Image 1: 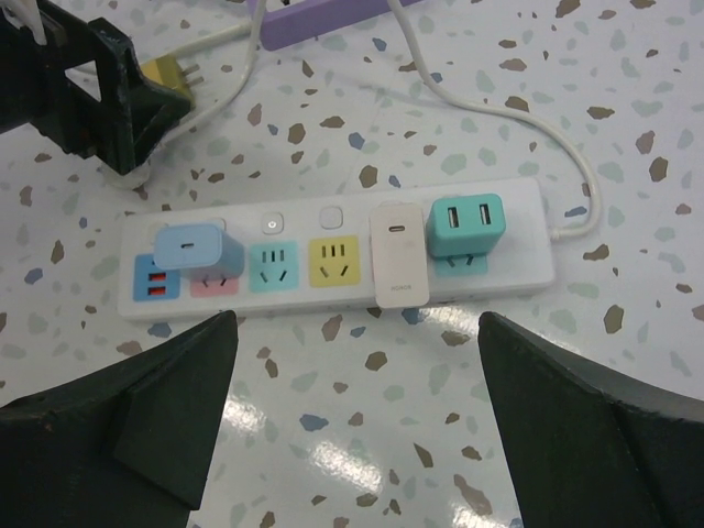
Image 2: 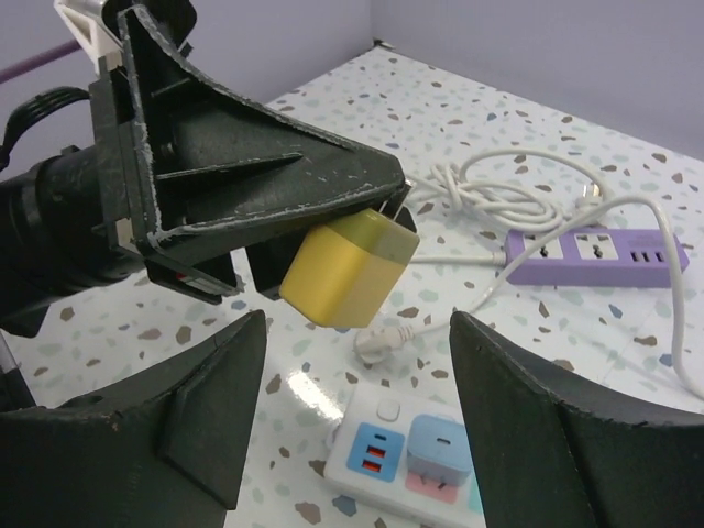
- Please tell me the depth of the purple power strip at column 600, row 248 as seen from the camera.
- About 40.5 cm.
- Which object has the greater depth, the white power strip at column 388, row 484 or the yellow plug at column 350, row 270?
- The white power strip.
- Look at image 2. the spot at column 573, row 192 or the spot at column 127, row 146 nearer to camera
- The spot at column 127, row 146.
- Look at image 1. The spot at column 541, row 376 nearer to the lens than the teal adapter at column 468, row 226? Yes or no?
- Yes.
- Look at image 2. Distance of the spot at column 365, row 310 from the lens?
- About 16.5 cm.
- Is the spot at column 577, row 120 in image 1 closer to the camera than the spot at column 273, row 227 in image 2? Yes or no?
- No.
